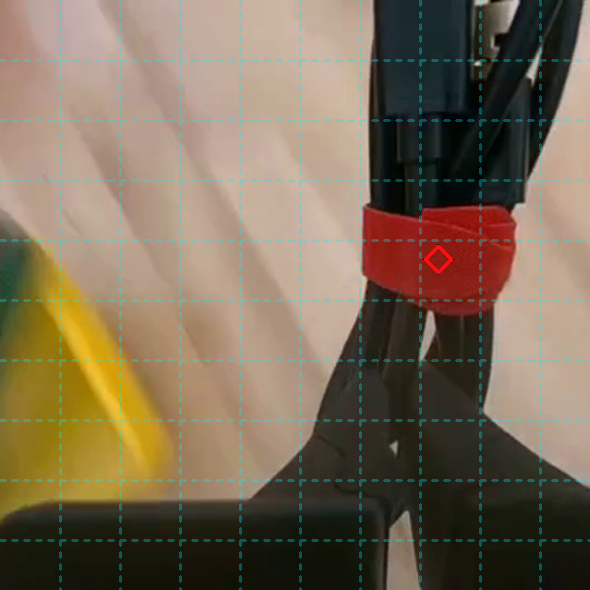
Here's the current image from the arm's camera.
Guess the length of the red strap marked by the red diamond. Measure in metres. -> 0.029 m.
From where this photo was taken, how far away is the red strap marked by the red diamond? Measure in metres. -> 0.100 m.
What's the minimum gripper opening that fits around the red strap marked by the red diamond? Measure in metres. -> 0.020 m.
